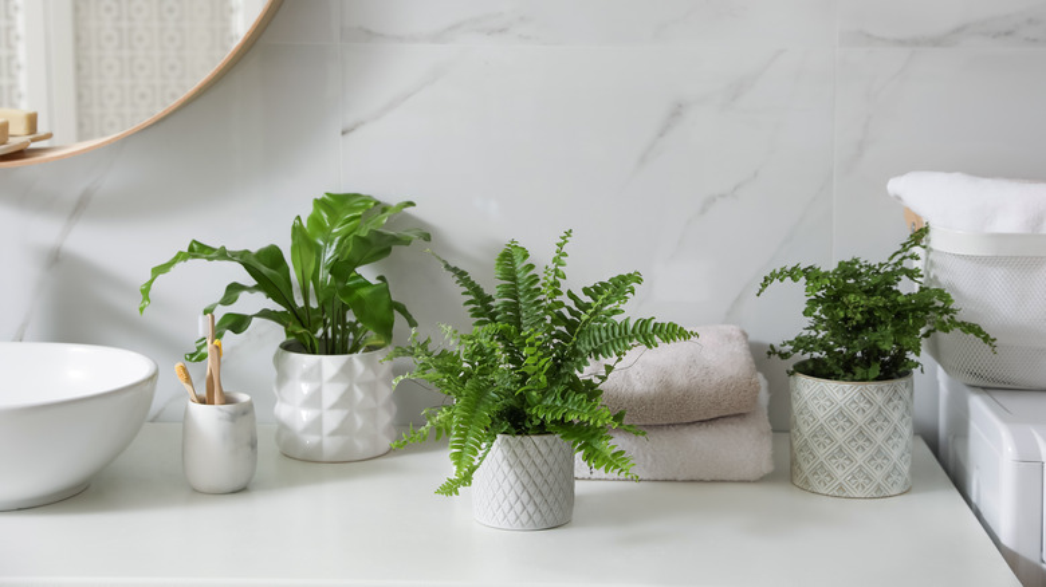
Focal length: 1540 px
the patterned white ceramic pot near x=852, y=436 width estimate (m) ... 0.13
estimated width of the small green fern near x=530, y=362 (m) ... 0.31
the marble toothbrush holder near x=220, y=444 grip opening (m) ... 0.08
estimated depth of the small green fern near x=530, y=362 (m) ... 1.57
